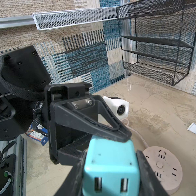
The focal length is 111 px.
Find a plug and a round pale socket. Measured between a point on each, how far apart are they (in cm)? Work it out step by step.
Plug: at (108, 161), depth ≈ 7.8 cm
Round pale socket: at (162, 167), depth ≈ 27.3 cm
Difference in the image plane ≈ 17.9 cm
Depth difference = 27.3 - 7.8 = 19.5 cm
Distance = √(difference in the image plane² + depth difference²) = √(17.9² + 19.5²) = 26.5 cm
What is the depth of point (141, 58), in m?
0.71
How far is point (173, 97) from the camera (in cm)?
53.3
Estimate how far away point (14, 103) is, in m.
0.18
